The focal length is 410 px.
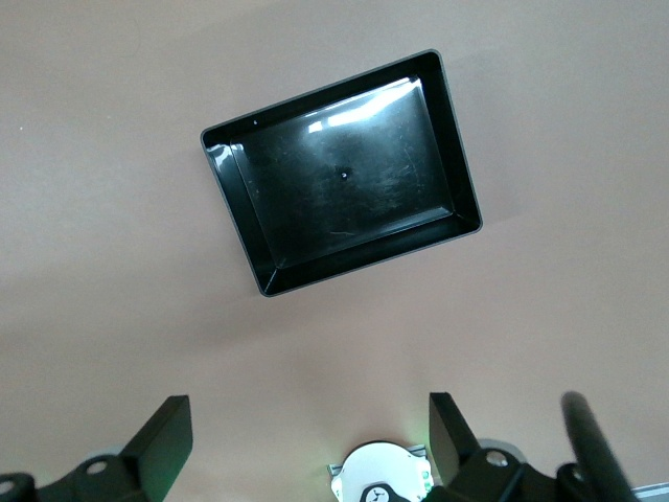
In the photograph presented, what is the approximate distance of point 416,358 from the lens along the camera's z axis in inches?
27.41

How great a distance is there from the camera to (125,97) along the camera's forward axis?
59.7 cm

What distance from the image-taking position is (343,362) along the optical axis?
0.70m

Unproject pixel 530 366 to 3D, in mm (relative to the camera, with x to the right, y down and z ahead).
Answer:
(336, 198, 698)

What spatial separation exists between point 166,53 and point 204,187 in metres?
0.20

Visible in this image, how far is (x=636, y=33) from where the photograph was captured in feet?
1.86

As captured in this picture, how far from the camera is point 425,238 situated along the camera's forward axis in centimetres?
59.1

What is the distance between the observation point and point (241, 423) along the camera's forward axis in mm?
732

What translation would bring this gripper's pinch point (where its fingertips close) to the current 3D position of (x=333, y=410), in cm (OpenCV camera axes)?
(0.5, 22.3, 56.0)

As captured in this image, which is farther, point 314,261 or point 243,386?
point 243,386

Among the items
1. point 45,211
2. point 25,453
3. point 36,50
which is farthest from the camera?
point 25,453

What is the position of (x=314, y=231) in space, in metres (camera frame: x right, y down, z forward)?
(-0.037, -0.033, 0.646)

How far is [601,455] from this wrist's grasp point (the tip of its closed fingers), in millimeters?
99

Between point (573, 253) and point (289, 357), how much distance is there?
0.50m

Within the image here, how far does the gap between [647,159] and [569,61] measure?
195 millimetres

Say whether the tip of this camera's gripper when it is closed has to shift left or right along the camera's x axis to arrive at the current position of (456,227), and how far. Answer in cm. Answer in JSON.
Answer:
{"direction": "right", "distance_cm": 18.4}

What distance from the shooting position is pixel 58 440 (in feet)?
2.44

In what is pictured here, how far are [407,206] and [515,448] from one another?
497 mm

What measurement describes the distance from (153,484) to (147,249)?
0.60 metres

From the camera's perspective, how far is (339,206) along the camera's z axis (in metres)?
0.64

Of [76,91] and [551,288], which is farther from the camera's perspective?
[551,288]

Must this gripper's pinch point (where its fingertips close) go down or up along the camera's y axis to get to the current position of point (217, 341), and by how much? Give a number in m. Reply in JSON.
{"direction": "down", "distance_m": 0.093}

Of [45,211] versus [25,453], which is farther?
[25,453]

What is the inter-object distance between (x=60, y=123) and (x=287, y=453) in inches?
26.40

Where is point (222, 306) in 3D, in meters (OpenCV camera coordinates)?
(-0.193, 0.091, 0.677)

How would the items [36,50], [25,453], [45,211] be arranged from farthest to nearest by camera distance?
[25,453] → [45,211] → [36,50]

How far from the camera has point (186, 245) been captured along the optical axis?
65.2 cm
